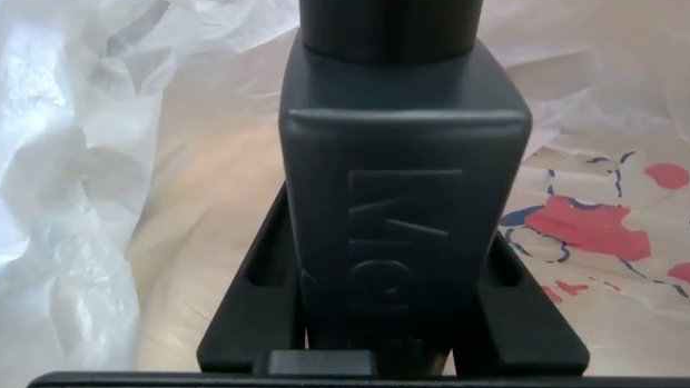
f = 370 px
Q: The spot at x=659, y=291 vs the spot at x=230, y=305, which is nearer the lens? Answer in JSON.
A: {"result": "spot at x=230, y=305"}
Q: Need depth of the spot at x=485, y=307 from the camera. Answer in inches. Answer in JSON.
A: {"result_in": 2.9}
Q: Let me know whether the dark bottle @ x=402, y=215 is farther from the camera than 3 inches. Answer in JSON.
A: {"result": false}
